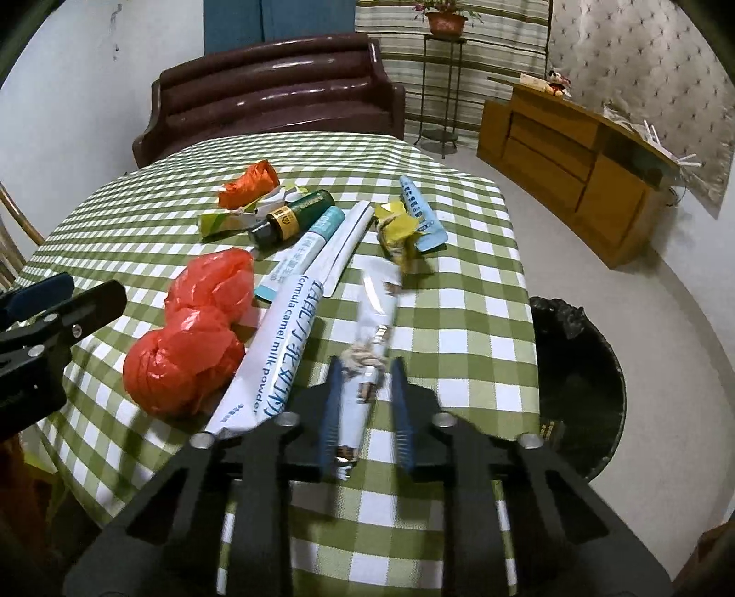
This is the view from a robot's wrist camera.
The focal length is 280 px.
In terms of distance to the camera, between point (161, 115) and point (450, 355) the larger belongs to point (161, 115).
The distance of point (161, 115) from point (291, 355) is about 241 cm.
Of point (349, 475) and point (418, 171), the shallower in depth is point (349, 475).
Point (291, 355) sits 11 cm from the camera.
The direct distance between point (450, 355) and point (288, 284) works out to 9 cm.
Seen from the camera, point (337, 291) lies at a depth of 17 cm.
Point (288, 284) lies at roughly 14 cm from the camera.
